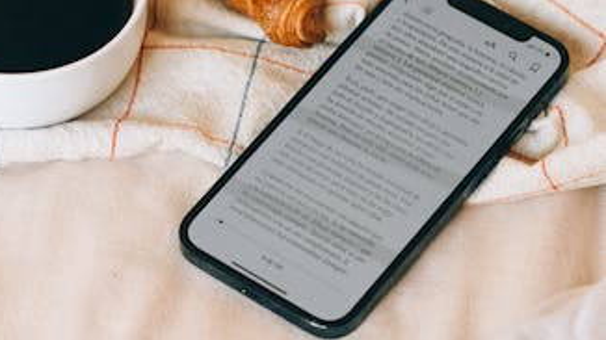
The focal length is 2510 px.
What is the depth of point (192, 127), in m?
0.82
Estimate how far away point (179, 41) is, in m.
0.85
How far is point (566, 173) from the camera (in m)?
0.81
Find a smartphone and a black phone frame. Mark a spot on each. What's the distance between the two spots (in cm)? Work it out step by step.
Smartphone: at (374, 153), depth ≈ 81.4 cm
Black phone frame: at (435, 218), depth ≈ 79.6 cm
Difference in the image plane ≈ 2.6 cm
Depth difference = 81.4 − 79.6 = 1.8 cm
Straight-line distance = √(difference in the image plane² + depth difference²) = √(2.6² + 1.8²) = 3.2 cm
